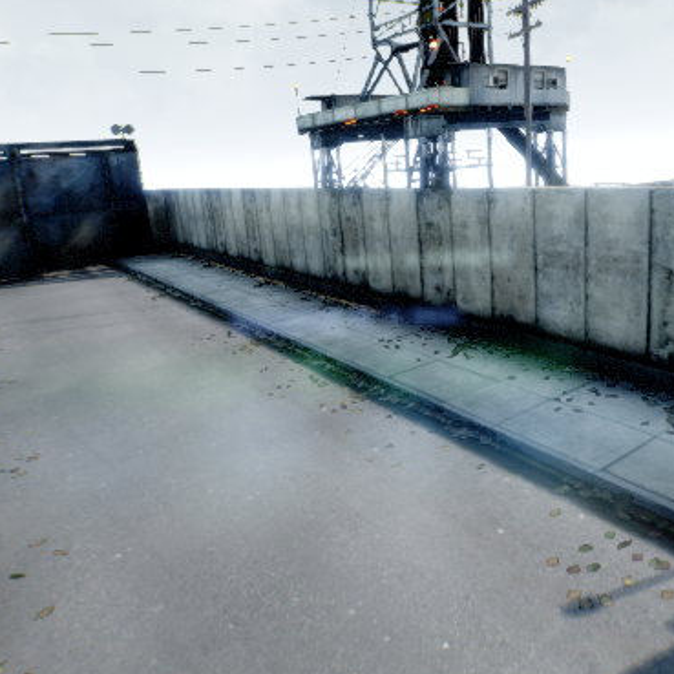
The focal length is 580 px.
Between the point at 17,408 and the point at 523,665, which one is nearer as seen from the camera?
the point at 523,665

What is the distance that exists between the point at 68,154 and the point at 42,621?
28068 mm

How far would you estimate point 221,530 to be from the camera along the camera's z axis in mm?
7762

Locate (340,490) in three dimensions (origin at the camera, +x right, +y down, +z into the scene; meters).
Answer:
(0.09, 2.07, 8.29)

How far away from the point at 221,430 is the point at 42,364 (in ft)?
23.9

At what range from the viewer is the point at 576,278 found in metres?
10.5

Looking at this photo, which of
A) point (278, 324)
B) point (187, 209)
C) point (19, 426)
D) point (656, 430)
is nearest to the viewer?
point (656, 430)

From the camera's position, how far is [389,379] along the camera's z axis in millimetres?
11492

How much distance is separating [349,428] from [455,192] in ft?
19.6

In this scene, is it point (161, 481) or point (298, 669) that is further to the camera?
point (161, 481)

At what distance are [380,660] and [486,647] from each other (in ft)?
3.18

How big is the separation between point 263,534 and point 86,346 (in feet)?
36.4

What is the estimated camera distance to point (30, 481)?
9619mm

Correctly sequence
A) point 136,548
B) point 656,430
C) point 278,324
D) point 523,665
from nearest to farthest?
point 523,665, point 136,548, point 656,430, point 278,324

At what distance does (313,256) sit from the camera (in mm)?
19191

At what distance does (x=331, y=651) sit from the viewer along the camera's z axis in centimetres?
573

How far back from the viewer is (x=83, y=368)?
14.8m

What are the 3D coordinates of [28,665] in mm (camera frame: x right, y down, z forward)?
(-2852, 3042, 6098)

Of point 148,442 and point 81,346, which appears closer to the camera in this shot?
point 148,442

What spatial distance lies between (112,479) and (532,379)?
724 cm

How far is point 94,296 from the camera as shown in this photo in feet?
76.9

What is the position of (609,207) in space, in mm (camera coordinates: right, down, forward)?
(4715, -2252, 9537)

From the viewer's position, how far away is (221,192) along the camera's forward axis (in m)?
24.9
